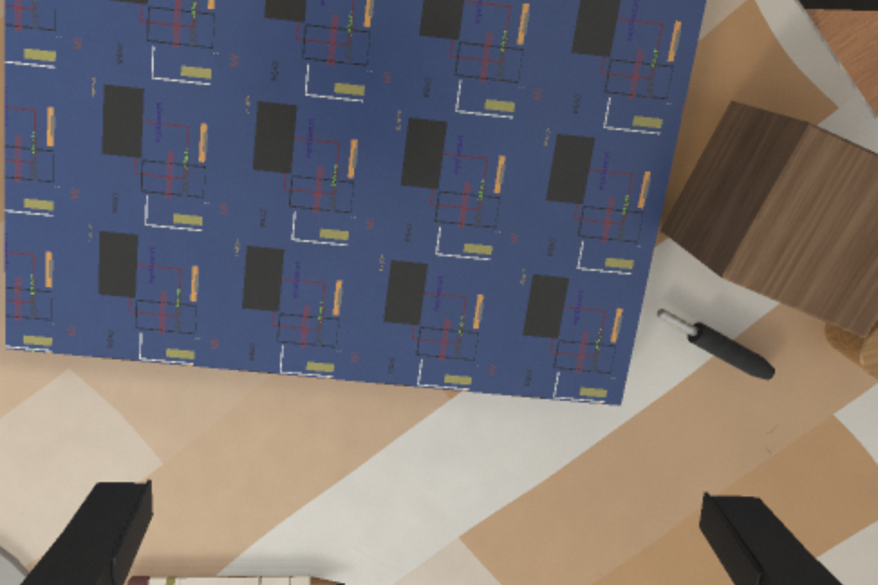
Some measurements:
hand-cam up/down offset from the tool axis to the book = 1.5 cm up
L/R offset from the fingertips to the book = 2.2 cm left
EE-frame delta to the cube seen at (786, 215) = 12.7 cm right / 0.2 cm up / 14.9 cm forward
remaining gripper advance to the cylinder = 18.6 cm
end effector tip to the plug distance = 24.7 cm
hand lateral shift for the cylinder = 18.0 cm right
end effector to the book axial = 18.7 cm
the surface at (477, 269) offset left or right of the jaws = 3.3 cm right
